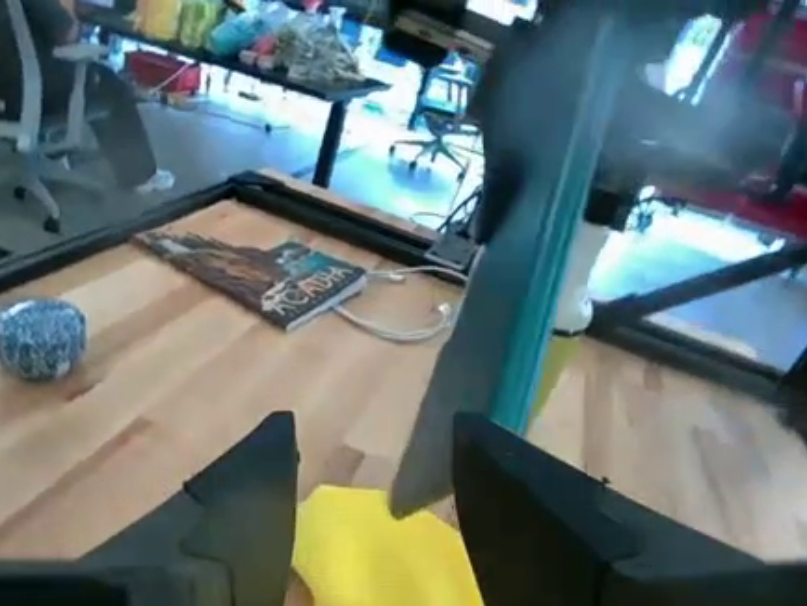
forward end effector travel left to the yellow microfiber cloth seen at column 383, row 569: 194 millimeters.
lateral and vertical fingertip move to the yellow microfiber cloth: Right by 24 millimeters, down by 194 millimeters.
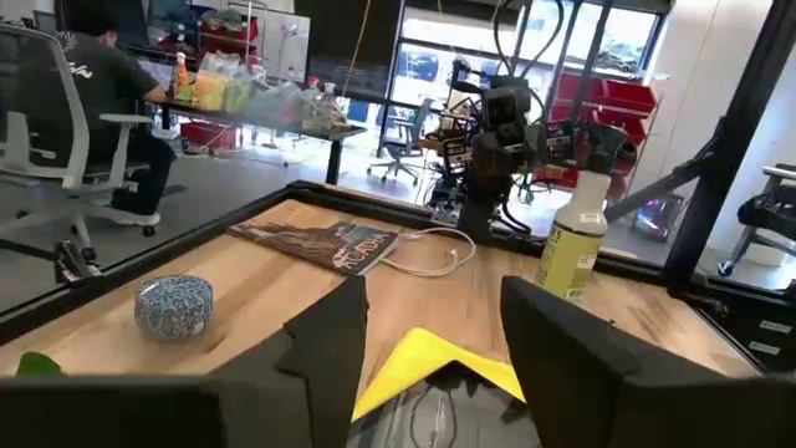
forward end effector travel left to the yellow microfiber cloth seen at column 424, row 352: 240 millimeters.
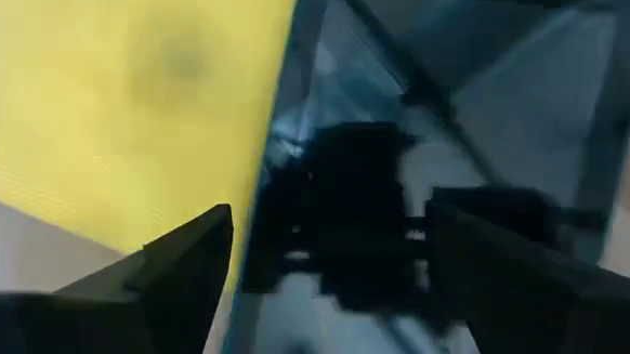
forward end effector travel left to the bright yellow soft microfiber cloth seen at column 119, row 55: 50 millimeters.
